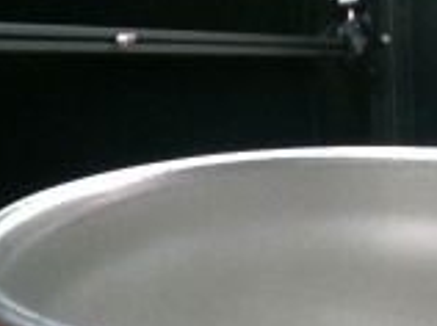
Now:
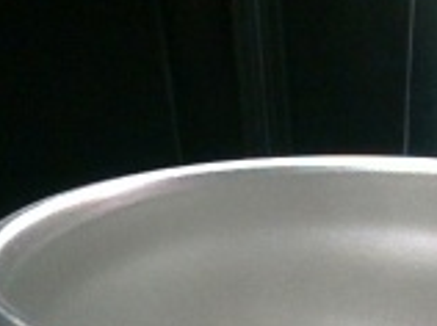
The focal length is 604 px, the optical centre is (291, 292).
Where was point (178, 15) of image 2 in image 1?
[328, 112]
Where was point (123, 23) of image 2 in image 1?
[287, 119]
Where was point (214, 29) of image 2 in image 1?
[354, 123]
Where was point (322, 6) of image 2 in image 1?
out of view
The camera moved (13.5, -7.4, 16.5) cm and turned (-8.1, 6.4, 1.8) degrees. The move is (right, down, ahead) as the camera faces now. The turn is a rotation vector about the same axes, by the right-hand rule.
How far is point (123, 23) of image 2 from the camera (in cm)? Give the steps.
Same point in image 1: (287, 119)
Lens distortion: small
Corrected for the turn = (287, 119) rotated by (8.1, -6.4, -1.8) degrees = (210, 22)
Parallax in x = 210 - 123 = 87 px
Pixels from centre = 210 - 291 = -81 px
Depth = (focal length * move right - pixels from centre * move ahead) / parallax = (604 * 13.5 - (-81) * 16.5) / 87 = (8154 - (-1336.5)) / 87 = 9490.5 / 87 = 109.1 cm
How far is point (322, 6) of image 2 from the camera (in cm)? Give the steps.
Same point in image 1: out of view, so can't triangulate
Depth ~ 112.9 cm
